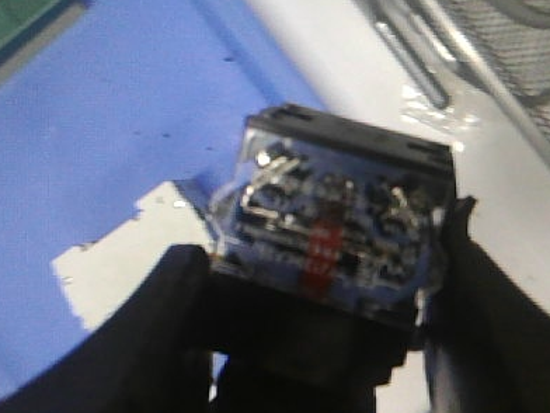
[request] From this vantage point, how far off is the surface at 65,339? Tell me briefly.
[reply] Looking through the camera, the surface at 65,339 is about 39.9 centimetres away.
[request] What is the depth value of the surface at 18,27? Tell me briefly.
[reply] The surface at 18,27 has a depth from the camera of 36.5 centimetres.
[request] Determine whether the surface at 330,402 is positioned at a distance of less than 5 centimetres from the camera. Answer yes or no.
[reply] No
[request] Give the depth of the surface at 545,174 relative to the camera. Tell me briefly.
[reply] In this image, the depth of the surface at 545,174 is roughly 34.5 centimetres.
[request] For this image, determine the depth of the surface at 316,37. Tell me briefly.
[reply] The surface at 316,37 sits 36.6 centimetres from the camera.
